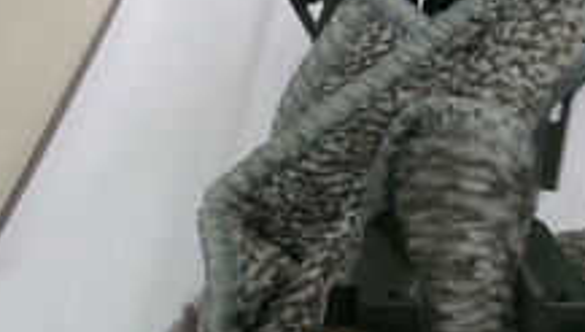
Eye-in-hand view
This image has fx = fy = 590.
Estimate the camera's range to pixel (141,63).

327 mm

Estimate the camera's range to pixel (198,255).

261 mm

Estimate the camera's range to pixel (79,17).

315 mm

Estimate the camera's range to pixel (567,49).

92 mm

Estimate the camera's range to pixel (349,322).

86 mm

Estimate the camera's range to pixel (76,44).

315 mm

